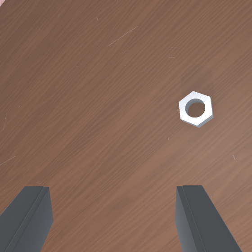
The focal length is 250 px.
Given the surface at (119, 58) and the nut @ (191, 100), return the one farther from the camera.
Answer: I'd go with the surface at (119, 58).
What depth does the camera see the surface at (125, 234) at?
Answer: Approximately 34.0 centimeters.
Along the viewing direction, how far away is the surface at (84, 127)?
Answer: Roughly 39.1 centimeters from the viewpoint.
Depth of the surface at (44, 249) from the viewer?
Answer: 38.8 centimeters.
